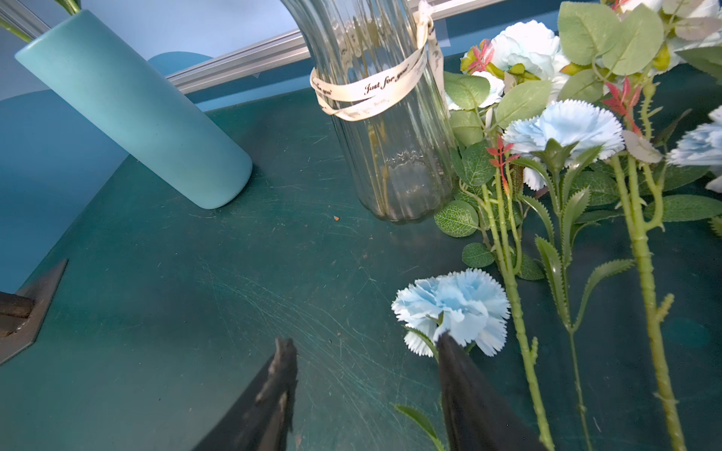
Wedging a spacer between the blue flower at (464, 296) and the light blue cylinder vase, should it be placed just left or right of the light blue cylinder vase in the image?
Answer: Right.
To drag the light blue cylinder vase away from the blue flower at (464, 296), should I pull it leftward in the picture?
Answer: Yes.
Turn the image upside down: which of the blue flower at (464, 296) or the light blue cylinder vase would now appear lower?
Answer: The light blue cylinder vase.
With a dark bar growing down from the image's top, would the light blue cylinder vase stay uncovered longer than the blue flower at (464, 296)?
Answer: No.
